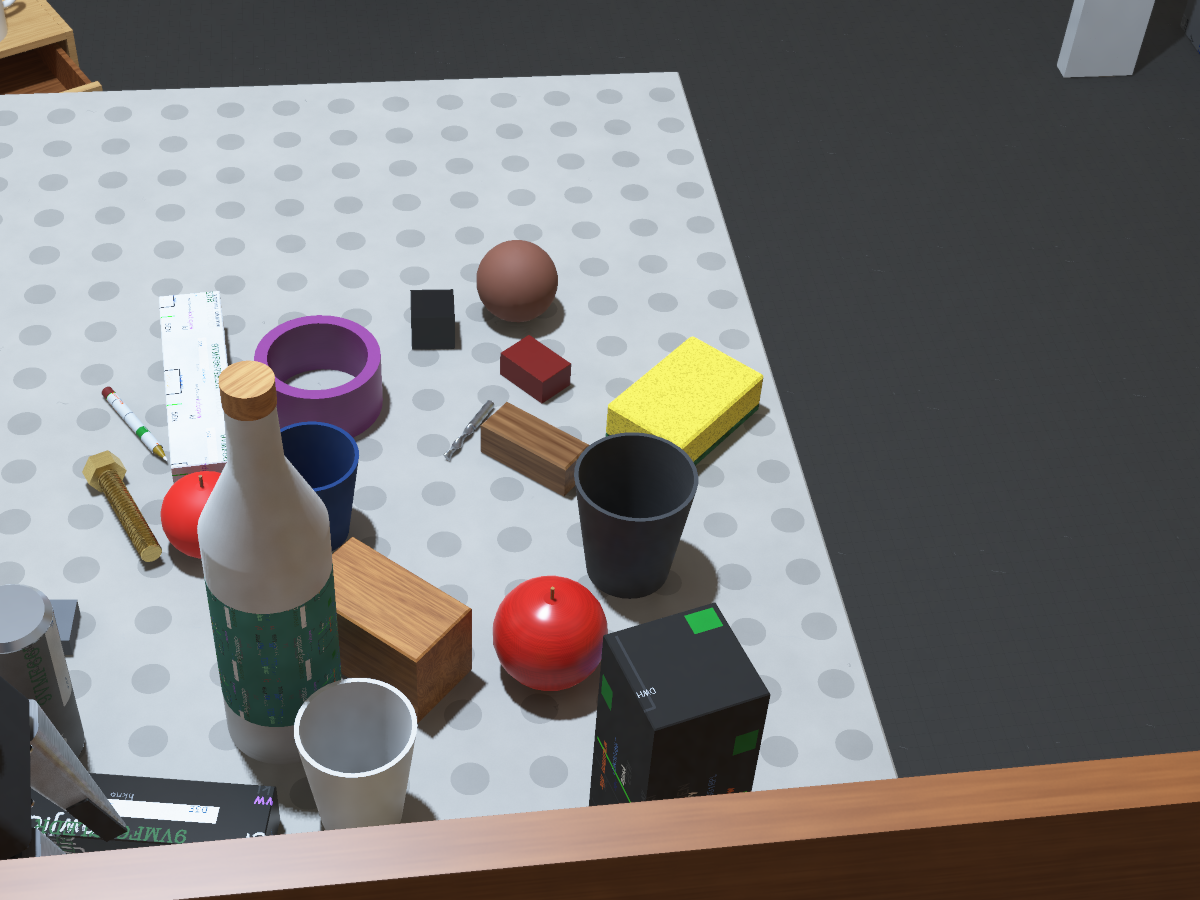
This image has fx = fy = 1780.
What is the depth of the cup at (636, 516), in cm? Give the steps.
Physical span ≈ 7.7 cm
Opposite edges: (577, 497), (682, 532)
Apparent span = √((682 - 577)² + (532 - 497)²) = 111 px
Distance = focal length · physical span / apparent span = 1780 · 7.7 / 111 = 123.5 cm
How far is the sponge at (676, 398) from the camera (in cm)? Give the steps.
Physical span ≈ 7.8 cm
Opposite edges: (651, 369), (718, 444)
Apparent span = √((718 - 651)² + (444 - 369)²) = 101 px
Distance = focal length · physical span / apparent span = 1780 · 7.8 / 101 = 137.5 cm
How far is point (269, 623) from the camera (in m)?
1.047
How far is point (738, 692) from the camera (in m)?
0.976
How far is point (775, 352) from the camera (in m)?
2.672
